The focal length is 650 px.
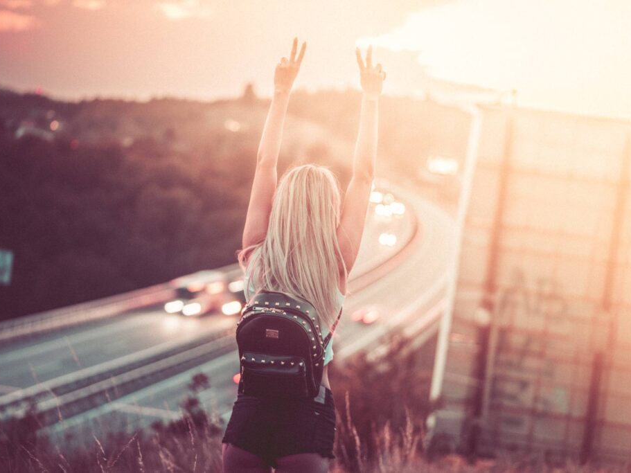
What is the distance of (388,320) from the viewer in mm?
40027

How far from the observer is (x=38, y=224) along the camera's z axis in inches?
2080

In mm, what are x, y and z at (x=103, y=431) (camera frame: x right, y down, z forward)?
(-1613, 1487, 4873)

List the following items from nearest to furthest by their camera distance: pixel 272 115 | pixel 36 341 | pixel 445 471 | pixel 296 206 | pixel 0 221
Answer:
pixel 296 206, pixel 272 115, pixel 445 471, pixel 36 341, pixel 0 221

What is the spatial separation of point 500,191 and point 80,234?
51028 millimetres

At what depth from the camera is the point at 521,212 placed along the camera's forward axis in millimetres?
9962

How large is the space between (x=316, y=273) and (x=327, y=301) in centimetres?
12

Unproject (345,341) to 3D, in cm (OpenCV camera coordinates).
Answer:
(158, 542, 3349)

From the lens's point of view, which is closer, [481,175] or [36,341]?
[481,175]

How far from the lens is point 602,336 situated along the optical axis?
31.6ft

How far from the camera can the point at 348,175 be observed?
2095 inches

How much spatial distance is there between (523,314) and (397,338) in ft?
10.2

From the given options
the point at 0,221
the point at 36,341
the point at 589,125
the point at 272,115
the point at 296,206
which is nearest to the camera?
the point at 296,206

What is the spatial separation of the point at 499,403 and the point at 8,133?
40.8m

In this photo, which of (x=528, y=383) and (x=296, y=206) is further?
(x=528, y=383)

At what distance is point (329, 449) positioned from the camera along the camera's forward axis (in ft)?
6.72

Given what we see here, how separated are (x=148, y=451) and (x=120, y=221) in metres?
56.6

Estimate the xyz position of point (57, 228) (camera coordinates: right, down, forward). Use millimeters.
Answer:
(-21849, -703, 54049)

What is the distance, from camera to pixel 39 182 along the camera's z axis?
55.3 m

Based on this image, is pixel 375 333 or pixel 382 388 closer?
pixel 382 388

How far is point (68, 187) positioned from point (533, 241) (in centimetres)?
5472

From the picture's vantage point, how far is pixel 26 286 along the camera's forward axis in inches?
1898

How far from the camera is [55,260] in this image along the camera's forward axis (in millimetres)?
50734
